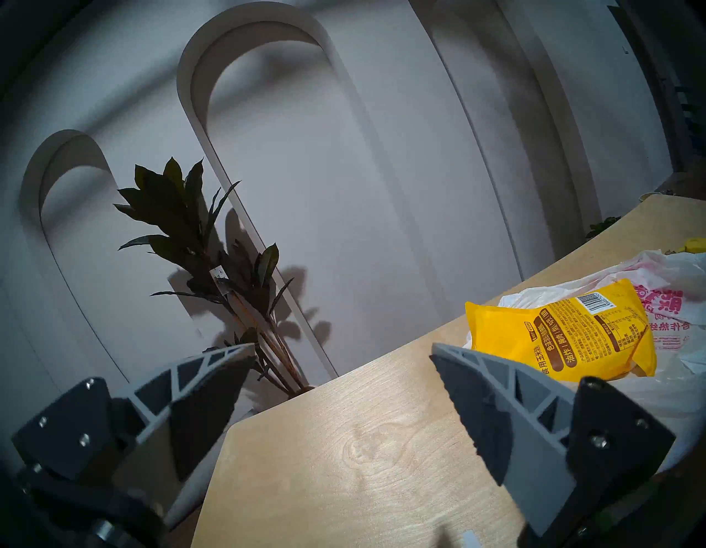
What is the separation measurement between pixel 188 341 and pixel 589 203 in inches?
109.82

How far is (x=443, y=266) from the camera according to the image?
1.50 m

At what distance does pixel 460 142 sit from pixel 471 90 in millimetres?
484

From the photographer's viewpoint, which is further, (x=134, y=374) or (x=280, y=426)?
(x=134, y=374)

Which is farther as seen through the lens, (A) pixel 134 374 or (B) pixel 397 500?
(A) pixel 134 374

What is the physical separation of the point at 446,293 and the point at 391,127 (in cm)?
95.2

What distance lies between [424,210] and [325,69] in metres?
0.95

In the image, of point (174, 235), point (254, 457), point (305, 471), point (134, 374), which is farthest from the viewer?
point (134, 374)

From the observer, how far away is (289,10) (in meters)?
1.14

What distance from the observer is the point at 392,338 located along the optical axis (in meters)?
1.74

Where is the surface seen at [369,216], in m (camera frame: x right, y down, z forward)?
(0.122, -0.331, 1.559)

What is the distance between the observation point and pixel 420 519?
9.08 inches

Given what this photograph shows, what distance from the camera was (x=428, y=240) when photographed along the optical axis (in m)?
1.46

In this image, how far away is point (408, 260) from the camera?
5.373 ft

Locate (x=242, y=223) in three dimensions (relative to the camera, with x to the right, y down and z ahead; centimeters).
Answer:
(-52.4, -24.0, 129.0)

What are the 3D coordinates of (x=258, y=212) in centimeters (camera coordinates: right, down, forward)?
(-50.7, -33.7, 148.3)

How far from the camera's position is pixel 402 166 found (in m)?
1.35

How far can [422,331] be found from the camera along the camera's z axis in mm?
1748

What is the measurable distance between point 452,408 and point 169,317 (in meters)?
1.66

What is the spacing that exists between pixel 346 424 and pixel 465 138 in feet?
4.91

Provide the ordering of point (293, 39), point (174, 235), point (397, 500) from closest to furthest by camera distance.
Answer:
point (397, 500), point (174, 235), point (293, 39)

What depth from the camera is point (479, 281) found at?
5.075ft

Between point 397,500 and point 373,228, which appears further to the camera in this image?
point 373,228
